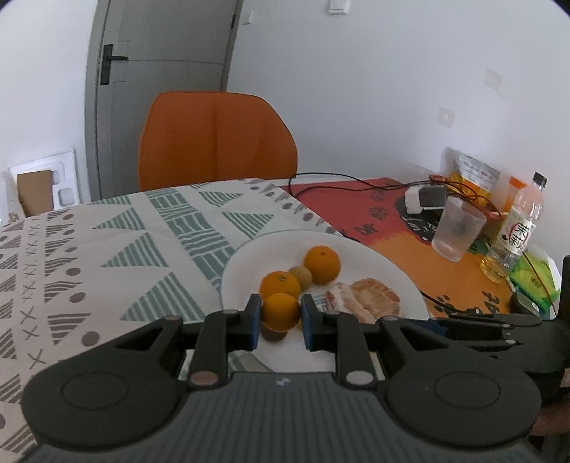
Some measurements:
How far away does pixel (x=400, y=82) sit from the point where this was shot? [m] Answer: 0.687
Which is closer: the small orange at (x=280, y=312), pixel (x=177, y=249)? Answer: small orange at (x=280, y=312)
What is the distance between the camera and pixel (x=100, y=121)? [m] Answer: 1.112
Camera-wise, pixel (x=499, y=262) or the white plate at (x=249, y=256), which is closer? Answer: white plate at (x=249, y=256)
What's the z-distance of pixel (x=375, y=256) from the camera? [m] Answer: 0.306
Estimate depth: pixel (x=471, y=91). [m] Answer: 0.518
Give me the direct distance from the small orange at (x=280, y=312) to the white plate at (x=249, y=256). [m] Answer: 0.138
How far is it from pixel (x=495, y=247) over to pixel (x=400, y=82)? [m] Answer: 0.602
